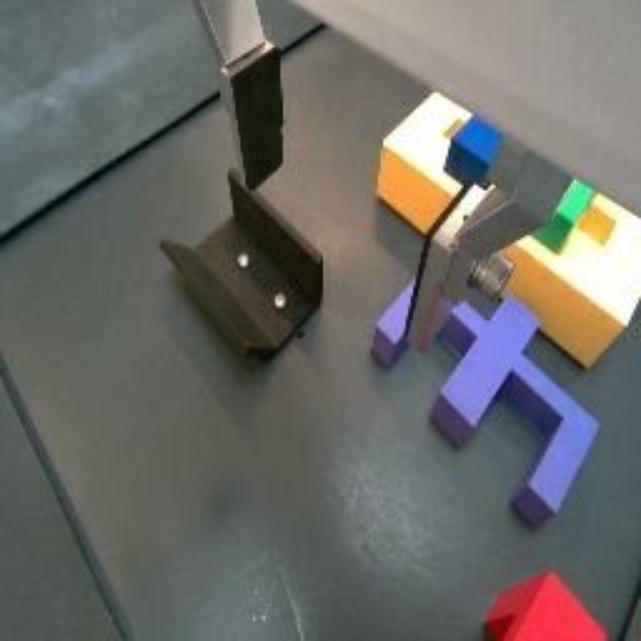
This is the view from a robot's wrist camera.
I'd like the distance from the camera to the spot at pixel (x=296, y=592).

261 mm.

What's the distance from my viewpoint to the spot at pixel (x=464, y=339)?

324 mm.

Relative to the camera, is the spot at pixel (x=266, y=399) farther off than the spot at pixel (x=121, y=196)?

No.

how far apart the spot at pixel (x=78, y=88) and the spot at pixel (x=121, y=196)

96 mm.

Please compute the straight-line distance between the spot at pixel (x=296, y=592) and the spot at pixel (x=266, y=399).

110 mm.

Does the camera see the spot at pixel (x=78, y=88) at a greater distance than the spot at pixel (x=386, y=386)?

Yes.

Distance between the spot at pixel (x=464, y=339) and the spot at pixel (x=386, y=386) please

71 mm.

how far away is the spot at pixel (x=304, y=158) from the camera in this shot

447 mm.

